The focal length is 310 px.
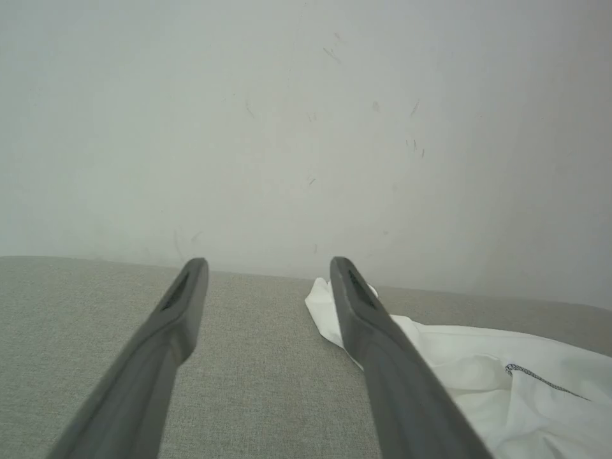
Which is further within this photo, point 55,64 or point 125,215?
point 125,215

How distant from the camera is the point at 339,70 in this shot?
1.585 ft

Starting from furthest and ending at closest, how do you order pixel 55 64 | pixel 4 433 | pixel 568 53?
pixel 568 53
pixel 55 64
pixel 4 433

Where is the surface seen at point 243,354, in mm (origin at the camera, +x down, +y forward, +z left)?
(116, 293, 59)

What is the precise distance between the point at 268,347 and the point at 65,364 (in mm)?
175

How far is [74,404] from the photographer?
0.716 ft

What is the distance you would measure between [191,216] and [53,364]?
1.109 feet

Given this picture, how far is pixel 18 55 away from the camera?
0.43 meters

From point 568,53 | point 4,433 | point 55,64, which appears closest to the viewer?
point 4,433

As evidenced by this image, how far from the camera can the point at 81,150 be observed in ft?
1.61

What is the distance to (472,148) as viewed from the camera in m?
0.55

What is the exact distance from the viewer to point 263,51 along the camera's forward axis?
0.46 m

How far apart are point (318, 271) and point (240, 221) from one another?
0.18 m

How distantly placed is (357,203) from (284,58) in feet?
0.88

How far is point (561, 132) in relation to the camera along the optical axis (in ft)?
1.81

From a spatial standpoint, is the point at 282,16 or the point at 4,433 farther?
the point at 282,16

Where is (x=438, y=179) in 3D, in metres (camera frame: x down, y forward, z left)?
(-0.087, 0.568, -0.231)

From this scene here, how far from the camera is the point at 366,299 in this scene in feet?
0.29

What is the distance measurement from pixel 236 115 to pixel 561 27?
0.52 metres

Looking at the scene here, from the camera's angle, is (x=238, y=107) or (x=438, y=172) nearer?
(x=238, y=107)

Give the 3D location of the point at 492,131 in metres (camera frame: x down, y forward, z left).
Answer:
(-0.164, 0.542, -0.311)

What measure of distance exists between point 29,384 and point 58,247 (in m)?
0.42

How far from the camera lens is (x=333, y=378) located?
0.933 ft
